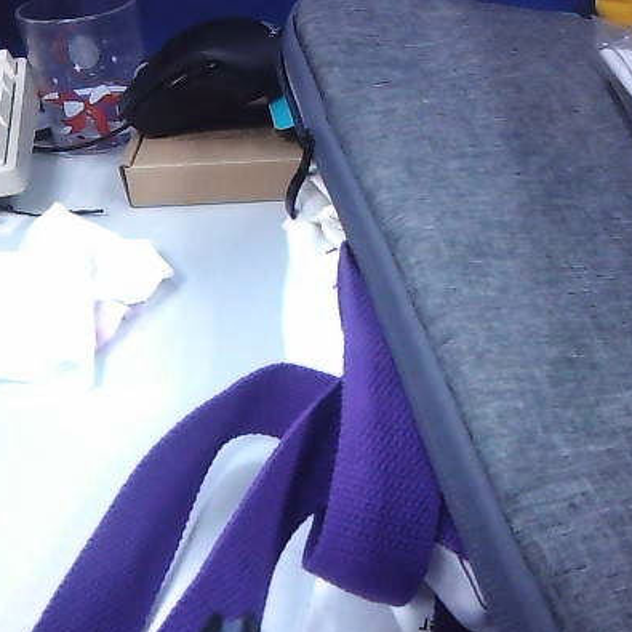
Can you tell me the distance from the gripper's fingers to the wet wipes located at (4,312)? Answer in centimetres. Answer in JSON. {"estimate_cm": 31.1}
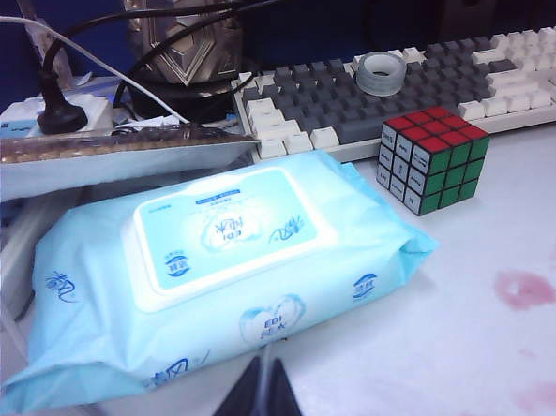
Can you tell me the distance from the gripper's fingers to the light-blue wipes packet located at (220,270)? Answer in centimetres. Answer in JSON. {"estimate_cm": 12.7}
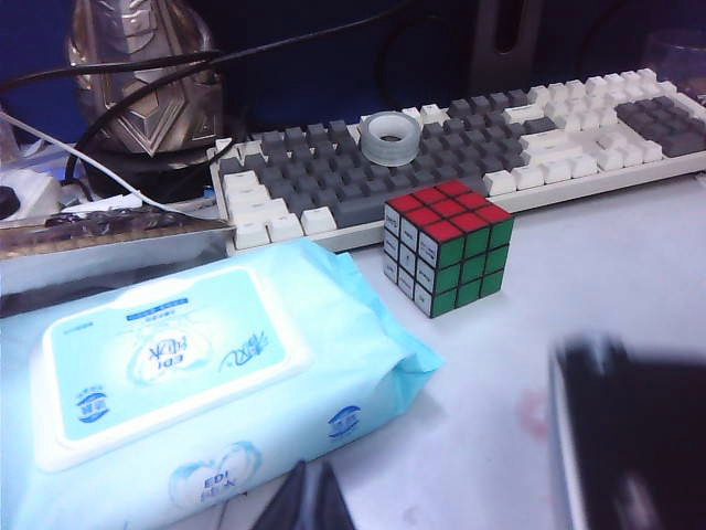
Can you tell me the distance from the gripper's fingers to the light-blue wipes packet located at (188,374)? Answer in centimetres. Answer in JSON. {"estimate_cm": 12.8}
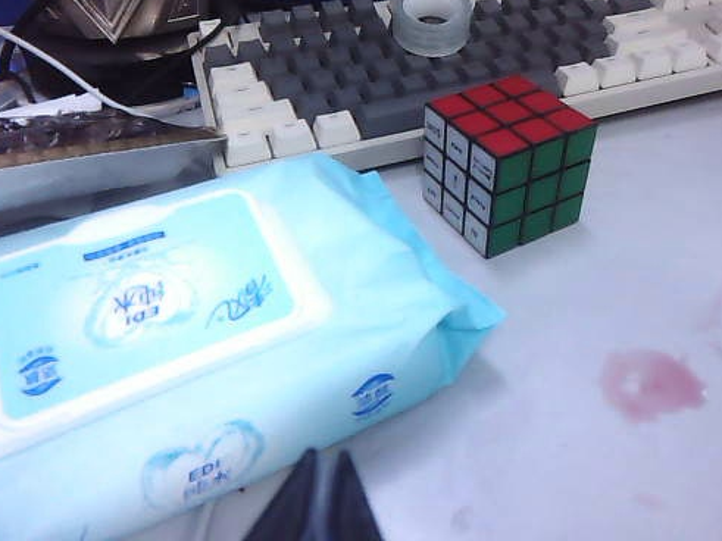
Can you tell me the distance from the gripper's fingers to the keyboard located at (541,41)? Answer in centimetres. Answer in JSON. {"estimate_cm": 34.3}
